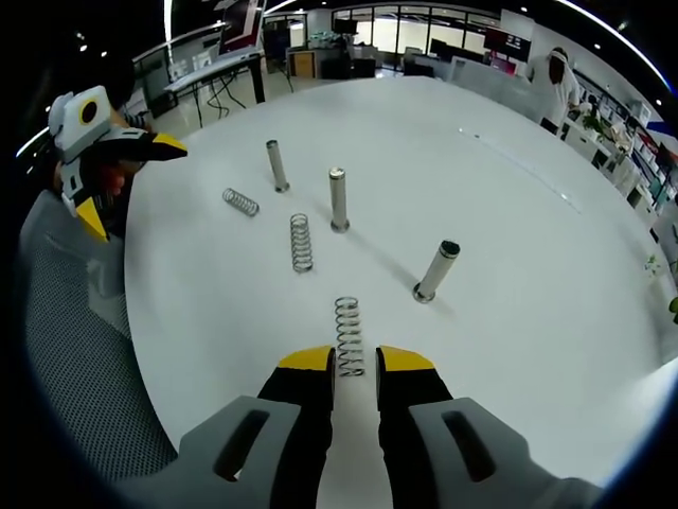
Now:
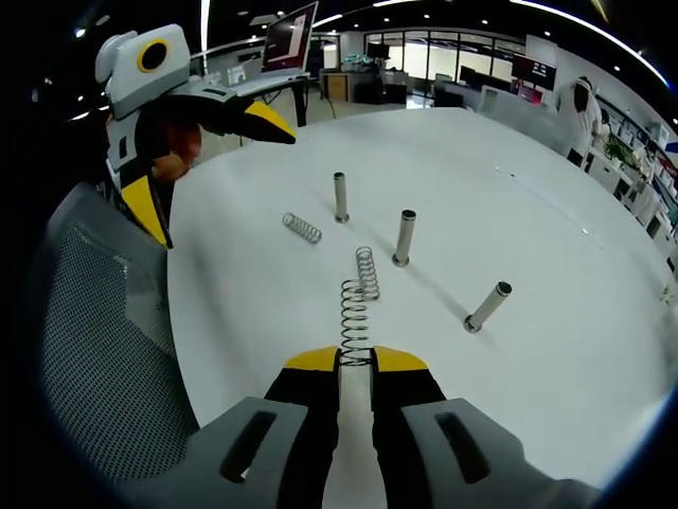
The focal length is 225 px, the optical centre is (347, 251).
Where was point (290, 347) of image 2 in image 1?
[225, 325]
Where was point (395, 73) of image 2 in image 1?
[364, 48]
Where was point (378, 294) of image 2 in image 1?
[312, 263]
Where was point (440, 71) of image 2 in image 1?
[410, 45]
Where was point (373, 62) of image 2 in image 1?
[341, 37]
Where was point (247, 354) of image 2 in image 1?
[187, 336]
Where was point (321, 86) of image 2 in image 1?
[288, 65]
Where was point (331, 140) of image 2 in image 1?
[283, 113]
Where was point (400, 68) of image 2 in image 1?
[369, 43]
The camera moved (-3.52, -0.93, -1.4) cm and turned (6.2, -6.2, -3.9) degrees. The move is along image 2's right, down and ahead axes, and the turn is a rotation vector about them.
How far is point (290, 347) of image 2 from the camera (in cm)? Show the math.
Match in image 1: (225, 325)
Lens distortion: too large to triangulate
Depth ~ 16.0 cm
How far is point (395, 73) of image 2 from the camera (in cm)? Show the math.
Match in image 1: (364, 48)
Lens distortion: too large to triangulate
Depth ~ 351.5 cm
